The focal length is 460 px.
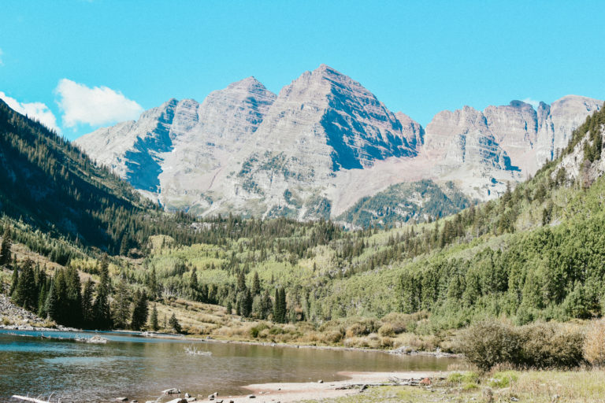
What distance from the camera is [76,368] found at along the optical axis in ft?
190

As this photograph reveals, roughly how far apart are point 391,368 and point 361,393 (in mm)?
32054

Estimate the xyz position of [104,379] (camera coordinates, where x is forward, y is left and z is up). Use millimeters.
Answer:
(51781, 22525, -20286)

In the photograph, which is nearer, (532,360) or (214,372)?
(532,360)

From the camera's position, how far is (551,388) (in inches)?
1379

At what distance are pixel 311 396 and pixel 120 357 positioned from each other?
133 feet

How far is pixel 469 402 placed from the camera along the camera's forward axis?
34.8m

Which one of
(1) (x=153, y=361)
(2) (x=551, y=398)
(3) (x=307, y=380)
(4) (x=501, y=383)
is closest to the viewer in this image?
(2) (x=551, y=398)

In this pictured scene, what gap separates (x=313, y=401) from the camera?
41938 millimetres

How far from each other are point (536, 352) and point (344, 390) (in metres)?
22.1

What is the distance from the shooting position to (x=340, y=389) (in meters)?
50.4

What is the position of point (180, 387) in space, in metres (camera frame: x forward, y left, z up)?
(49.28, 13.25, -20.16)

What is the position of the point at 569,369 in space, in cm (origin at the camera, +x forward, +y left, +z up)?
(4925, -2883, -1819)

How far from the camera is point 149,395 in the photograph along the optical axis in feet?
145

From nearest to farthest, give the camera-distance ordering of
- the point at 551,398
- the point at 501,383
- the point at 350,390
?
the point at 551,398, the point at 501,383, the point at 350,390

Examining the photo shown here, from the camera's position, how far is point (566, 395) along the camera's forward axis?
32531mm

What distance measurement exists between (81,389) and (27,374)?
9.96 meters

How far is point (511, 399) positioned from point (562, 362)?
71.3ft

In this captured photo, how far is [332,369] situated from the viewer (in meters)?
73.5

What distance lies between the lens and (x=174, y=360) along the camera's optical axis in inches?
2904

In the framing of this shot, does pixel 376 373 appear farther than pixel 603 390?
Yes

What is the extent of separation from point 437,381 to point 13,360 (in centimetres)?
5397

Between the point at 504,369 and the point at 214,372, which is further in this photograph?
the point at 214,372
